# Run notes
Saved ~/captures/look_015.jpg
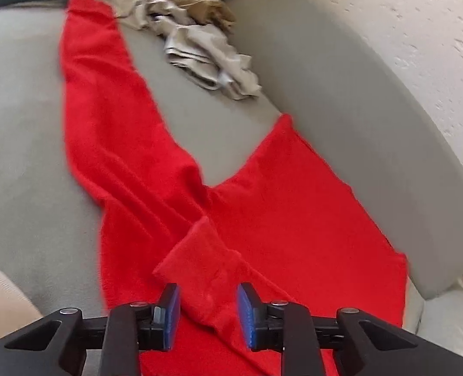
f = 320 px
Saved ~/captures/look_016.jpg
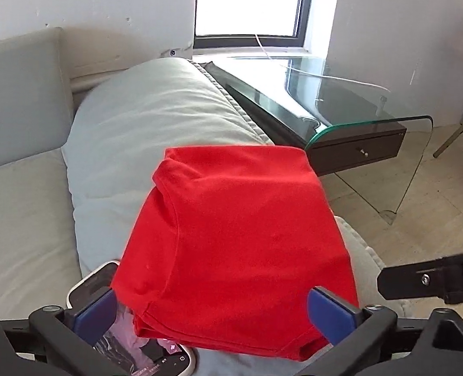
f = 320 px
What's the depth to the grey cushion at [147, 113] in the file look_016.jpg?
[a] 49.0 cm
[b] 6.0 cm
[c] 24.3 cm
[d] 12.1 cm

[a] 49.0 cm

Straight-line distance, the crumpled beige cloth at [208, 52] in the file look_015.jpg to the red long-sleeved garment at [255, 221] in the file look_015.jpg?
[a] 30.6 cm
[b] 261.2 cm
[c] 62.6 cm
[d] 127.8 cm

[a] 30.6 cm

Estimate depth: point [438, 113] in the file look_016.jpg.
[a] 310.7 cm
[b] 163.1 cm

[b] 163.1 cm

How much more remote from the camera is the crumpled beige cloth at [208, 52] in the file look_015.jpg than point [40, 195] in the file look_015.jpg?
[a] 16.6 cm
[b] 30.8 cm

[b] 30.8 cm

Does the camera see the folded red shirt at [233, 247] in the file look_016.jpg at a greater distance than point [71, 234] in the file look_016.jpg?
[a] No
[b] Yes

[a] No

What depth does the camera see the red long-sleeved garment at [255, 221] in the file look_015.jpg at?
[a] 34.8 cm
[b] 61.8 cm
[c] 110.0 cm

[a] 34.8 cm

